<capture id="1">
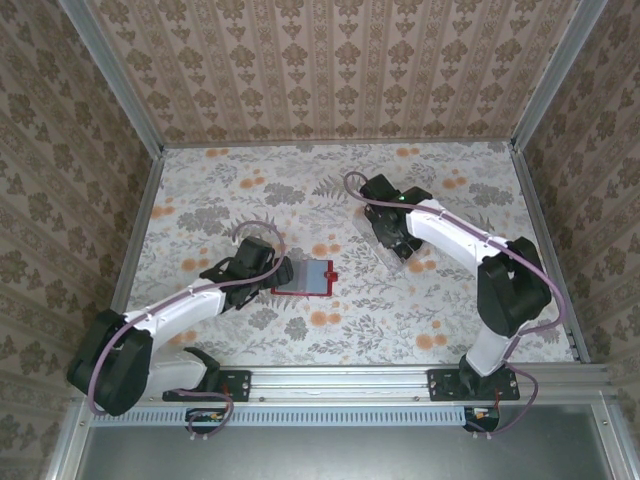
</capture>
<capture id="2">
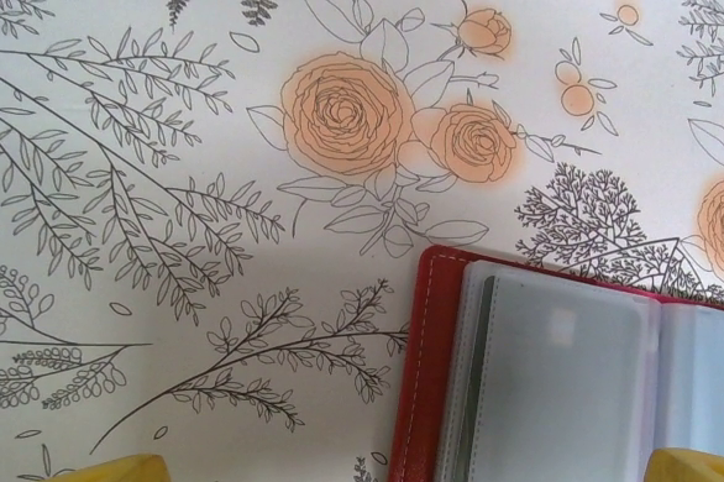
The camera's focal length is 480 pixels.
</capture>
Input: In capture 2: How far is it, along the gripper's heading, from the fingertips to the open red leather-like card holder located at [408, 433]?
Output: 3.7 centimeters
